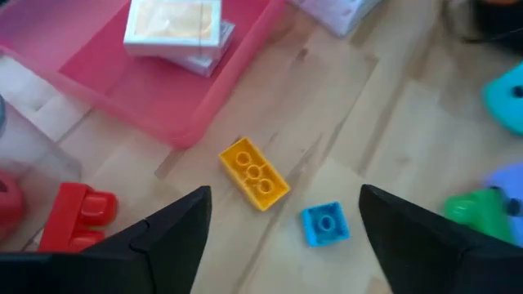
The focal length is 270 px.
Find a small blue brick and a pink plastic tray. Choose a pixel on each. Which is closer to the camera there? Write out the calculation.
Small blue brick: at (325, 228), depth ~ 23.2 cm
Pink plastic tray: at (60, 33), depth ~ 26.5 cm
Compare the depths: 23.2 < 26.5
Closer: small blue brick
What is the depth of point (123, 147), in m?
0.253
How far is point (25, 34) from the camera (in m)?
0.232
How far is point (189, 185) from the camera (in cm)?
24.7
